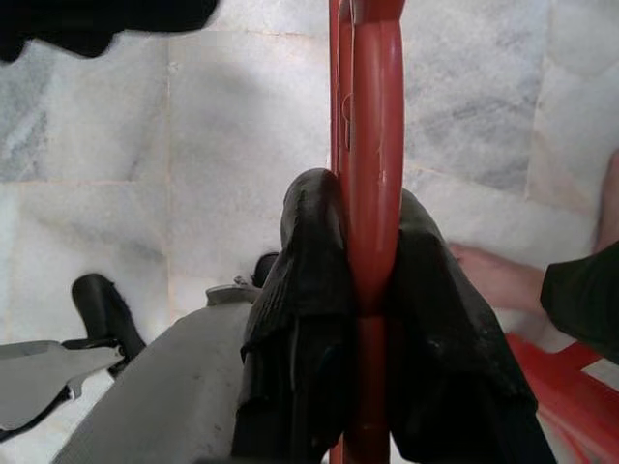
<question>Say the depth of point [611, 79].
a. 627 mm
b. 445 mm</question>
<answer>a. 627 mm</answer>
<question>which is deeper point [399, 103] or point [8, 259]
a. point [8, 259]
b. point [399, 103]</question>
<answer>a. point [8, 259]</answer>
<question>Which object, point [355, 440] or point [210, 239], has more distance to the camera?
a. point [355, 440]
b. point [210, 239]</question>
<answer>b. point [210, 239]</answer>
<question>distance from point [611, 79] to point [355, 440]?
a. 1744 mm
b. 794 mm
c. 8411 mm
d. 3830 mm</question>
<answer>b. 794 mm</answer>
